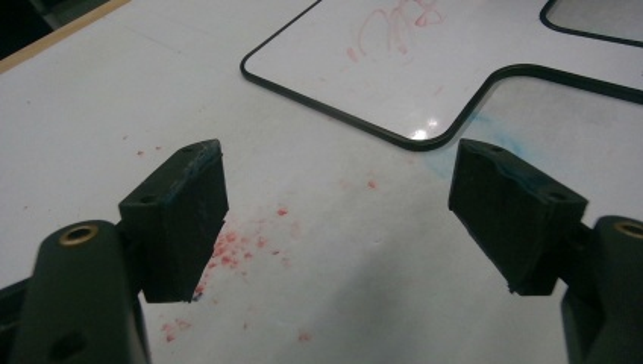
Operator: Could you tell me how far apart the spot at (564, 114) and the spot at (205, 220) really are? Use m. Round it.
Robot: approx. 0.18 m
Operator: Can you estimate how far the spot at (454, 155) is from the spot at (413, 308)? Use m. Round it.
Robot: approx. 0.08 m
Operator: Camera distance of the spot at (413, 308)? Use m. Round it.
Robot: approx. 0.13 m
Operator: Looking at this photo, would you say the spot at (90, 178) is nearer to the camera than the spot at (454, 155)? (Y/N)
Robot: N
Operator: Depth to the spot at (205, 220), please. Use m. Round it.
Robot: approx. 0.09 m
Operator: How far back from the lens is the spot at (399, 79)? Use m. Round it.
Robot: approx. 0.20 m
Operator: Any idea how far the spot at (399, 79) is from the spot at (85, 88)? Use m. Round it.
Robot: approx. 0.25 m
Operator: Depth of the spot at (85, 88) from the viewer? Use m. Round it.
Robot: approx. 0.27 m
